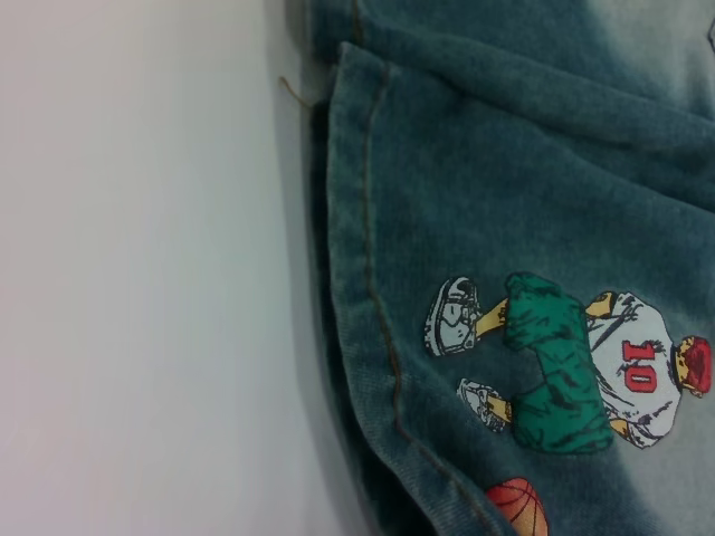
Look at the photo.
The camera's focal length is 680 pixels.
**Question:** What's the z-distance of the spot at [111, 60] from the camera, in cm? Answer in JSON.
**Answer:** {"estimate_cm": 16.1}

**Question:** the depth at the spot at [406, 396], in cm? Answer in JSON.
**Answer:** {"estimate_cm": 18.8}

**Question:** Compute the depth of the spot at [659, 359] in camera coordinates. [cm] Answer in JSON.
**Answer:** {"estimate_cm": 27.8}

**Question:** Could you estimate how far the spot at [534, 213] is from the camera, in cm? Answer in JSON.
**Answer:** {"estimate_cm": 24.2}

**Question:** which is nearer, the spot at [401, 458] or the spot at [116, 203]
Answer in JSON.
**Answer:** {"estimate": "spot at [116, 203]"}

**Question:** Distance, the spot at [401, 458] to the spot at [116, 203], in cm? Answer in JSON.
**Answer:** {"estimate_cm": 9.6}

